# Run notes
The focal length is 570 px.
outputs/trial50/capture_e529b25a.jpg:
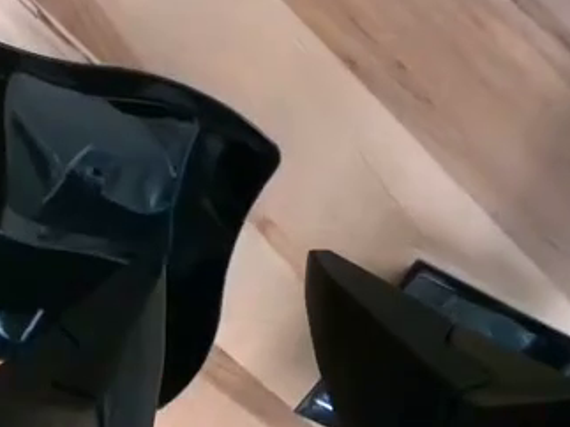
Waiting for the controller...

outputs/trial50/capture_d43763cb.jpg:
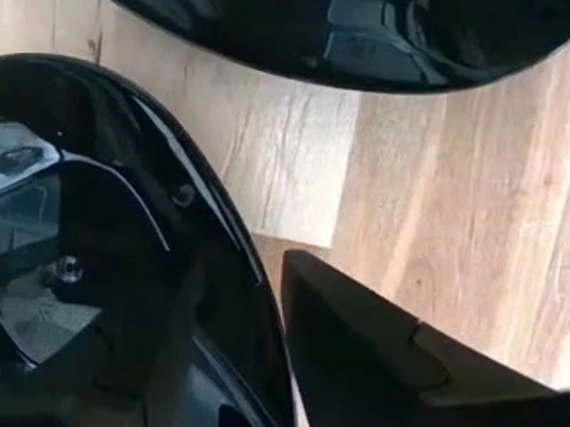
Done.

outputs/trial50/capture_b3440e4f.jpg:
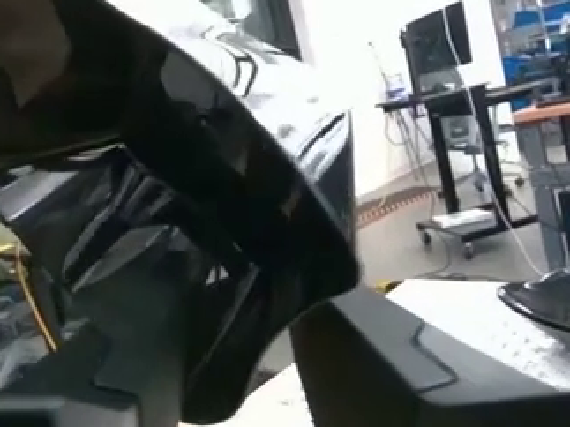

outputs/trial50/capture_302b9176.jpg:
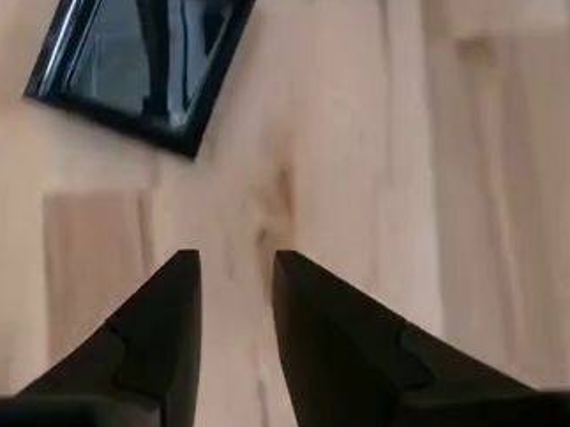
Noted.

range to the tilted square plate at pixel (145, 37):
183 millimeters
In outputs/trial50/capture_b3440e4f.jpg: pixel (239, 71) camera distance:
89 millimeters
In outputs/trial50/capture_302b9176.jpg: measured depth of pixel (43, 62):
179 millimeters
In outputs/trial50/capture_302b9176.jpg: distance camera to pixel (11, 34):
193 millimeters
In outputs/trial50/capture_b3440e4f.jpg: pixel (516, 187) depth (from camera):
3905 millimeters
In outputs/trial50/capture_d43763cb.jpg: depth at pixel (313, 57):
108 millimeters
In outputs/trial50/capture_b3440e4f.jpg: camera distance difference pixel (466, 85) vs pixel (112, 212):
3332 millimeters
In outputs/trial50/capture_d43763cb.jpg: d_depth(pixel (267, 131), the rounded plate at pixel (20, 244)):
26 millimeters
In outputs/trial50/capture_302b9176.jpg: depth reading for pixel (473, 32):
190 millimeters
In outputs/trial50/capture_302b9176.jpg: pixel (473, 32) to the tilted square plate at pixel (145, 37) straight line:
106 millimeters
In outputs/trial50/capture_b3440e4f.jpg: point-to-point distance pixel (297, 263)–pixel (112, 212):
52 millimeters
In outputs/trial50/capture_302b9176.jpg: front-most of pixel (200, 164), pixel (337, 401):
Pixel (337, 401)
